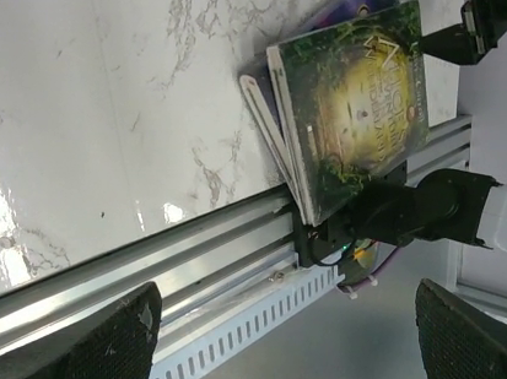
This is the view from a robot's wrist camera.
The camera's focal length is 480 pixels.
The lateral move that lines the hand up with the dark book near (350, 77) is 2.2 inches to the right.
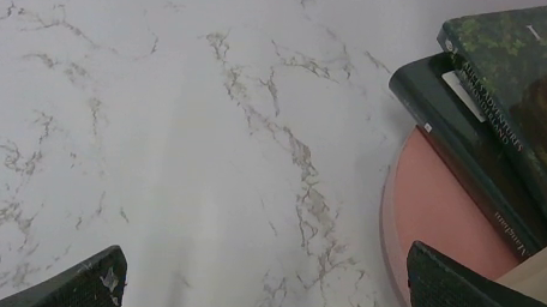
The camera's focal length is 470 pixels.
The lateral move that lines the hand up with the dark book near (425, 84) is 3.0 inches to the right.
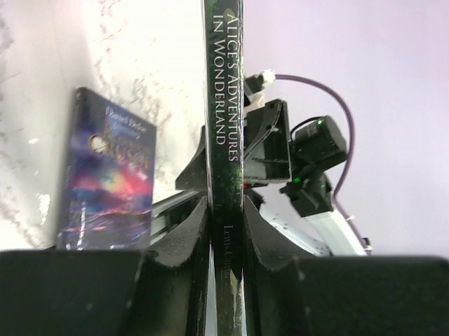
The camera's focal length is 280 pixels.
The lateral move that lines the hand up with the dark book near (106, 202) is 6.2 inches to the left.
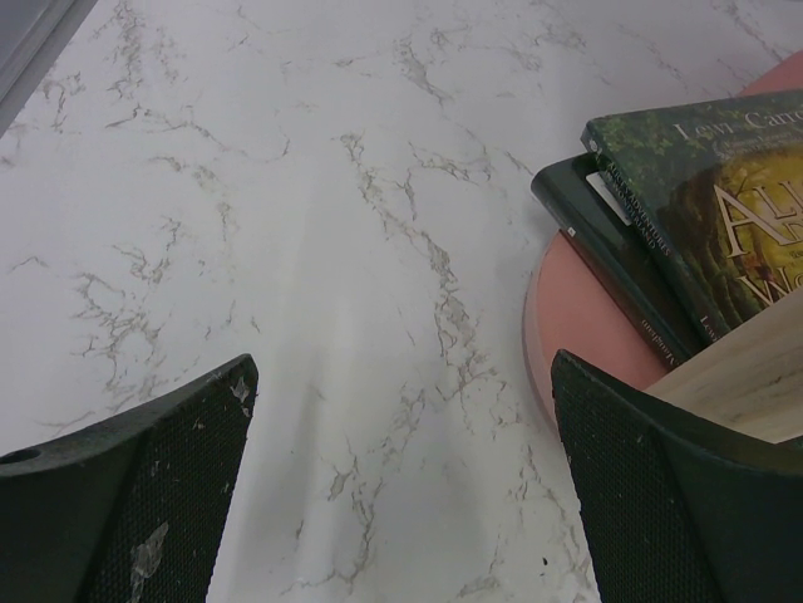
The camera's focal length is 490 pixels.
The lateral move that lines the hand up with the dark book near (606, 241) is 3.5 inches to the right.
